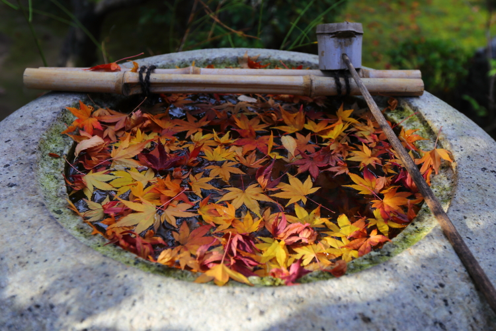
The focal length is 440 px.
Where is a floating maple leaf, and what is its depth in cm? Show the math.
Position in the image: (246, 197)
Endpoints: (223, 195), (272, 200)
Size in pixels = √((272 − 223)² + (200 − 195)²) = 49 px
True size ≈ 5.9 cm
Depth = focal length × true size ÷ size in pixels = 440 × 5.9 ÷ 49 = 53.0 cm
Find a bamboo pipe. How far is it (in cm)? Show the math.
Position in the image: (212, 85)
Endpoints: (24, 78), (420, 88)
Size in pixels = √((420 − 24)² + (88 − 78)²) = 396 px
True size ≈ 59.7 cm
Depth = focal length × true size ÷ size in pixels = 440 × 59.7 ÷ 396 = 66.3 cm
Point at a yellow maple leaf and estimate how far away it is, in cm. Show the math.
Position in the image: (221, 275)
Endpoints: (196, 278), (247, 279)
Size in pixels = √((247 − 196)² + (279 − 278)²) = 51 px
True size ≈ 4.9 cm
Depth = focal length × true size ÷ size in pixels = 440 × 4.9 ÷ 51 = 42.3 cm
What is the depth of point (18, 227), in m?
0.460
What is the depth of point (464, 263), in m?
0.433
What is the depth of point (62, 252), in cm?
44.0
